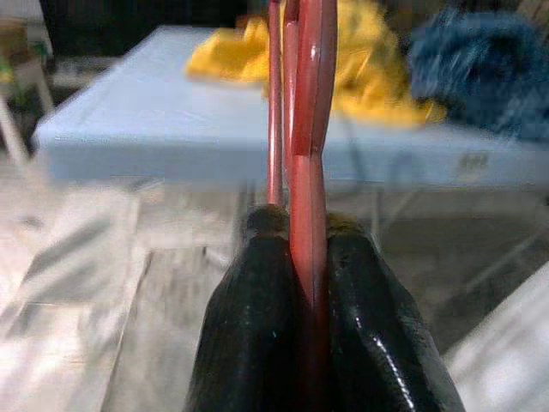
more distant: pixel x=425, y=172 or the red bars at pixel x=304, y=163: pixel x=425, y=172
more distant: pixel x=343, y=305 or pixel x=491, y=106: pixel x=491, y=106
more distant: pixel x=111, y=118 or pixel x=317, y=166: pixel x=111, y=118
more distant: pixel x=61, y=366 or pixel x=316, y=17: pixel x=61, y=366
pixel x=61, y=366 / pixel x=316, y=17 distance: 43 inches
